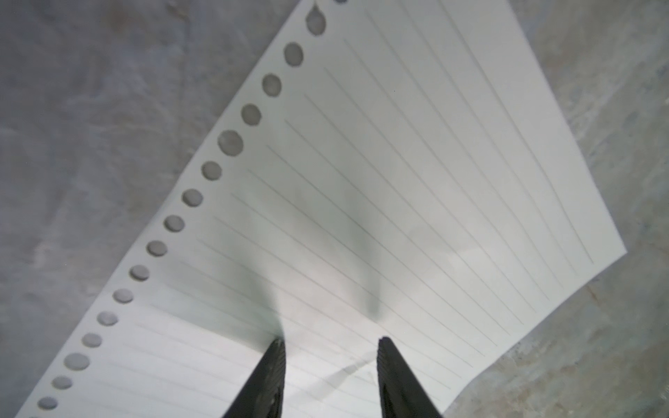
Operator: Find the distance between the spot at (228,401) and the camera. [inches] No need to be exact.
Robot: 4 in
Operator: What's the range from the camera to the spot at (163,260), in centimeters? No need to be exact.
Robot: 8 cm
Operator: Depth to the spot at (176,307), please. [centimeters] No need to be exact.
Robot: 8 cm
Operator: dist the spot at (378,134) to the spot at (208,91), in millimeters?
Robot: 52 mm
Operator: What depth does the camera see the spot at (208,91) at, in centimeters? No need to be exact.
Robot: 6 cm
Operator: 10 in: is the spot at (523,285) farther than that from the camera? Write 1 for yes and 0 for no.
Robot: 0
